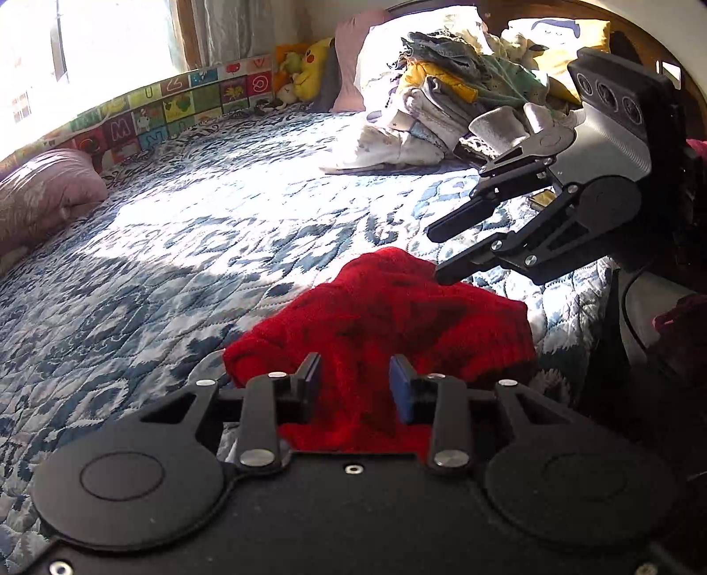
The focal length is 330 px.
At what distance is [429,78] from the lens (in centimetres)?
57.6

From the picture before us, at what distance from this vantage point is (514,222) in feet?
1.405

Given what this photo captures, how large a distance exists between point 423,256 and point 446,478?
341 millimetres

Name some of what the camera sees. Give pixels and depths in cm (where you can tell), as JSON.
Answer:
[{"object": "pink pillow", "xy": [40, 199]}, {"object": "blue-and-white quilt", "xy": [199, 248], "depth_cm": 47.4}, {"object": "alphabet-print bumper", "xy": [146, 120], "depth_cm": 130.1}, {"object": "red knit garment", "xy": [385, 319], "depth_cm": 21.5}]

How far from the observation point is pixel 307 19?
156.9cm

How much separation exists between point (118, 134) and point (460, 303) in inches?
71.37

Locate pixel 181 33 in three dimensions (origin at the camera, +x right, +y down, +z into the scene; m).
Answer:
(-0.944, -1.362, 1.202)

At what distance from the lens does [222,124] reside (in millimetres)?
1594

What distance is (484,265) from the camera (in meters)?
0.189

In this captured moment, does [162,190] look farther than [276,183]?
Yes

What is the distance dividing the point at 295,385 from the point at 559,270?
0.147m

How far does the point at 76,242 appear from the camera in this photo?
2.196 feet

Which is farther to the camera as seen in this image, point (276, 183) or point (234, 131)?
point (234, 131)

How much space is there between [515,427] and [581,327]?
0.271 m

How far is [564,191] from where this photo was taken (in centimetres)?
16.7

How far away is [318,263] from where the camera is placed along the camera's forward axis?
398 millimetres

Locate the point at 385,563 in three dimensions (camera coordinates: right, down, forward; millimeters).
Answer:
(4, 41, 35)

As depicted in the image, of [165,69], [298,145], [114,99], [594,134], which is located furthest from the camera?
[165,69]
